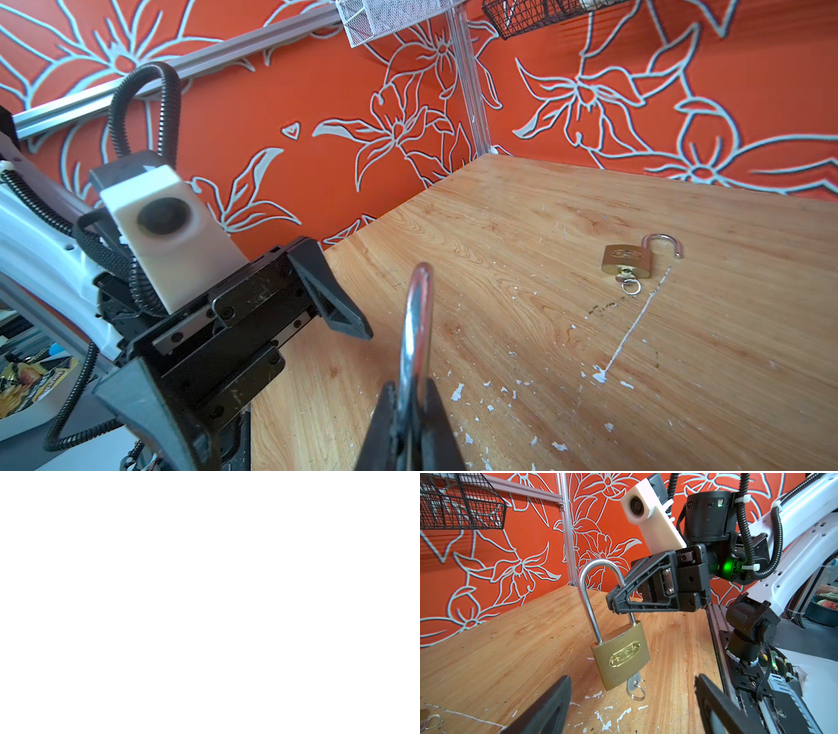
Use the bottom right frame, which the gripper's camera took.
the brass padlock at column 621, row 656 offset from fingertips along pointing direction: 4.3 centimeters
hand lateral shift for the silver key at column 633, row 682: 0.6 centimeters to the right
the silver key at column 633, row 682 offset from fingertips along pointing direction: 13.9 centimeters
